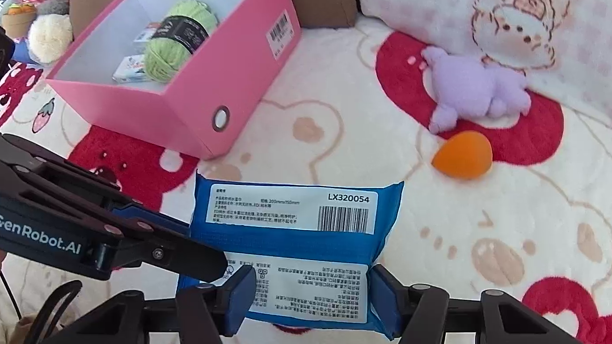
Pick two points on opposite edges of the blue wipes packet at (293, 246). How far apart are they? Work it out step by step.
Real size ~ 6.6 cm
Edges: (287, 324), (298, 185)
Size in the image = sqrt((298 - 287)**2 + (324 - 185)**2) = 139 px
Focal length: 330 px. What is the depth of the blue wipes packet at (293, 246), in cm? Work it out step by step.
Distance from the camera = focal length * real size / size in the image = 330 * 6.6 / 139 = 15.7 cm
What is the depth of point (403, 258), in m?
0.251
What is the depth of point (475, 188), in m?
0.263
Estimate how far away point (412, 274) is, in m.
0.244
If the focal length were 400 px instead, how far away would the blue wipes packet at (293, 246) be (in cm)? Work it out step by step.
Distance from the camera = focal length * real size / size in the image = 400 * 6.6 / 139 = 19.0 cm
